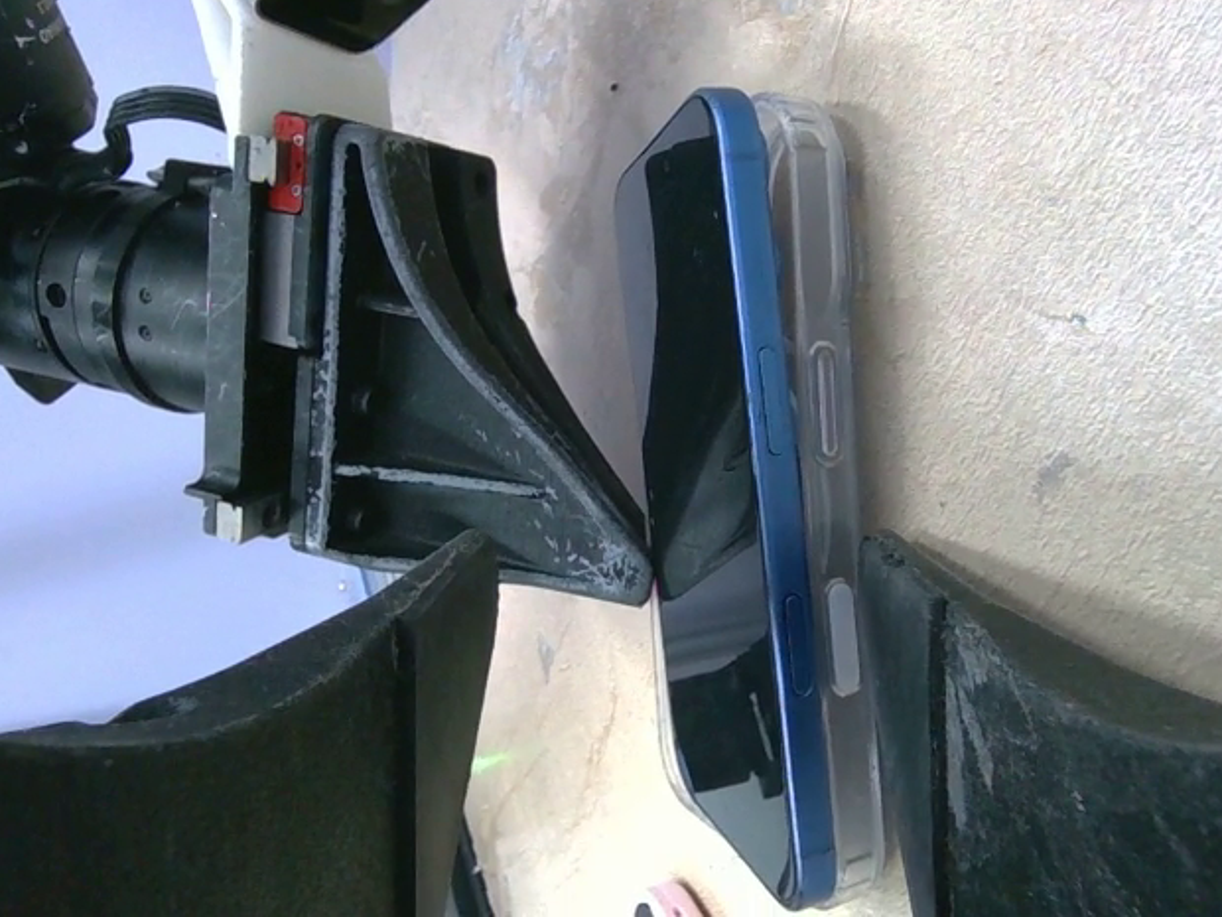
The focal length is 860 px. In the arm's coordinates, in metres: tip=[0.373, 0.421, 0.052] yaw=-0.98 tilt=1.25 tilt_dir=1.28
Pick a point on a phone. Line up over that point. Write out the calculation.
Phone: at (696, 235)
Spot straight below the gripper: (735, 540)
Offset right in the picture ≈ -0.007 m
Offset up in the picture ≈ 0.054 m
Picture right, in the arm's axes = (cos(yaw), sin(yaw)) = (cos(-0.98), sin(-0.98)) = (0.557, -0.830)
Picture up, in the arm's axes = (-sin(yaw), cos(yaw)) = (0.830, 0.557)
Move = offset right * picture right + offset up * picture up = -0.007 * (0.557, -0.830) + 0.054 * (0.830, 0.557) = (0.041, 0.036) m
Goal = tip + move = (0.373, 0.421) + (0.041, 0.036) = (0.414, 0.457) m
Length of the move = sqrt(0.041^2 + 0.036^2) = 0.055 m
Lined up already (within 0.02 m)? 0.055 >= 0.02, so no
